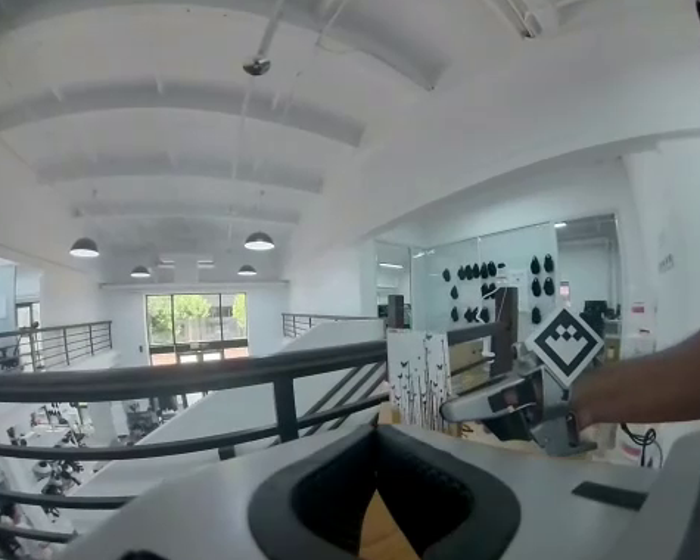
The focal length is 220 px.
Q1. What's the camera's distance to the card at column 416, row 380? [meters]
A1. Estimated at 0.228 m.

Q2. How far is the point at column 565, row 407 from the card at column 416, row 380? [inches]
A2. That's roughly 6.3 in.

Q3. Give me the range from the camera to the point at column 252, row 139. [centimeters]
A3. Roughly 324.5 cm from the viewpoint.

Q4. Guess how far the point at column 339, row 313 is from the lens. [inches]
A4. Close to 167.9 in.

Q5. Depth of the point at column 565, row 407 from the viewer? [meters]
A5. It's roughly 0.134 m from the lens.

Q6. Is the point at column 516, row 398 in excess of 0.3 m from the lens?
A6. no

